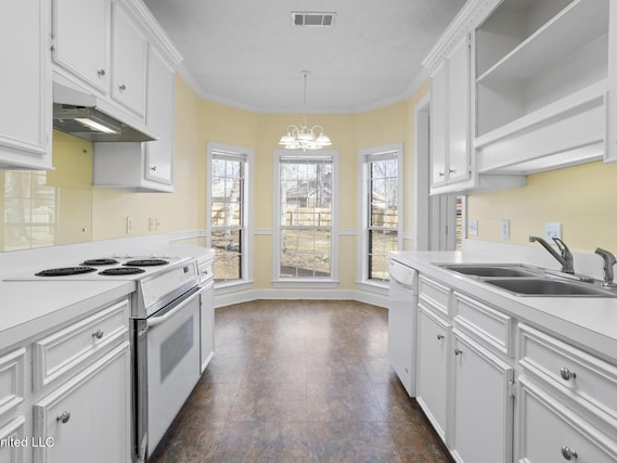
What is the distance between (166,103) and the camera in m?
2.69

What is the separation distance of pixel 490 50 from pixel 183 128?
3120mm

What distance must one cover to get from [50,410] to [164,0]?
2814 mm

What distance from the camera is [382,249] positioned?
5035 millimetres

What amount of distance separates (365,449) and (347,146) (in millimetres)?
4069

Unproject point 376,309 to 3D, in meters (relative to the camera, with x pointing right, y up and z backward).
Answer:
(0.91, -1.04, -4.73)

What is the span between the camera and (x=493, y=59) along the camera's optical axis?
2112 mm

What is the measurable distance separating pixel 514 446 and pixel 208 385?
1.97m

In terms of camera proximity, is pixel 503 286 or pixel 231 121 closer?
pixel 503 286

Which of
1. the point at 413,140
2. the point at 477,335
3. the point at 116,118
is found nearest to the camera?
the point at 477,335

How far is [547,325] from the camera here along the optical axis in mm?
1017

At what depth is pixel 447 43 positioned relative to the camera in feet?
7.90

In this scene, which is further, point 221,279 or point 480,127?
point 221,279

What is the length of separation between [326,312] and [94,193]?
9.95ft

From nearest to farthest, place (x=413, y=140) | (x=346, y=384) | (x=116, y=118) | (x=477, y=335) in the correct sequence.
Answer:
(x=477, y=335) → (x=116, y=118) → (x=346, y=384) → (x=413, y=140)

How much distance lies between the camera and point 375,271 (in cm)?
514

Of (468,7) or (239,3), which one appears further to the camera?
(239,3)

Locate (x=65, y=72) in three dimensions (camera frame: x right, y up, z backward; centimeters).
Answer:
(-105, 69, -153)

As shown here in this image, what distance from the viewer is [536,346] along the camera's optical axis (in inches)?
43.4

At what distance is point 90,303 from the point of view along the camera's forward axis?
3.93 ft

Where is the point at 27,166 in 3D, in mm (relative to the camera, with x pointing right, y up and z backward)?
(-1049, 243, -1319)

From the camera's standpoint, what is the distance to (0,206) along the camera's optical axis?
63.3 inches

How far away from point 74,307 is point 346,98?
433 cm
